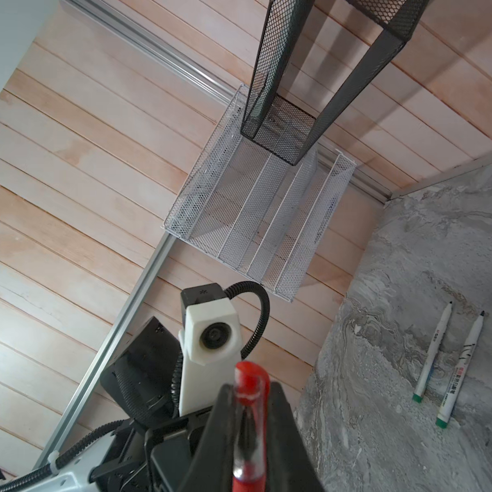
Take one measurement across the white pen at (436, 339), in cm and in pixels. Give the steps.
True size: about 13.1 cm
Endpoints: (415, 401), (450, 301)
Size in the image = sqrt((450 - 415)^2 + (401 - 301)^2) = 106 px
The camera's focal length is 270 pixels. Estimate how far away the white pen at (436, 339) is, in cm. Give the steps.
Depth = focal length * true size / size in the image = 270 * 13.1 / 106 = 33.4 cm
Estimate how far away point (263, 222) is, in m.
0.644
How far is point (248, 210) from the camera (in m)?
0.599
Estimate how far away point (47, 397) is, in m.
0.608
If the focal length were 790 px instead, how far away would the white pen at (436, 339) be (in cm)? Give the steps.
Depth = focal length * true size / size in the image = 790 * 13.1 / 106 = 97.6 cm
